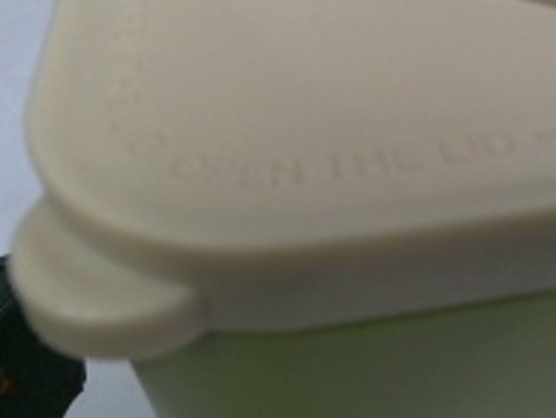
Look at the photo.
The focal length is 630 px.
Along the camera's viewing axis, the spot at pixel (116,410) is 0.160 meters out.
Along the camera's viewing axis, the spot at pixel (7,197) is 0.222 meters out.
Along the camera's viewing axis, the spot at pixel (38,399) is 0.079 meters out.
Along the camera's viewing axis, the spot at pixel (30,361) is 0.077 meters out.
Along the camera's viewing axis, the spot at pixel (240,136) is 0.035 meters out.
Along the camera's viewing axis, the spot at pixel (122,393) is 0.164 meters out.
